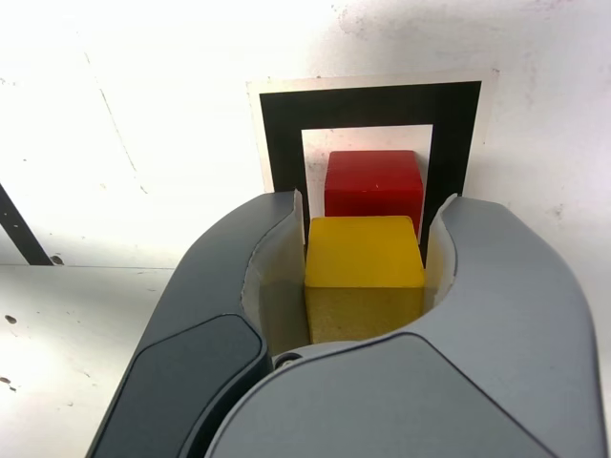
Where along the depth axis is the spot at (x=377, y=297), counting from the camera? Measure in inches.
about 4.6 in
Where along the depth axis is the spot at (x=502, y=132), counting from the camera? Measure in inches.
about 6.6 in
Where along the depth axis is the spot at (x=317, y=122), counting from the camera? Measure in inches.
about 7.0 in
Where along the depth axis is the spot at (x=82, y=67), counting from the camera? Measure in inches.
about 6.9 in
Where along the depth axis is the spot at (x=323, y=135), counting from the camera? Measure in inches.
about 7.1 in
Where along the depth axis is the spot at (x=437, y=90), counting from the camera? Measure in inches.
about 6.4 in
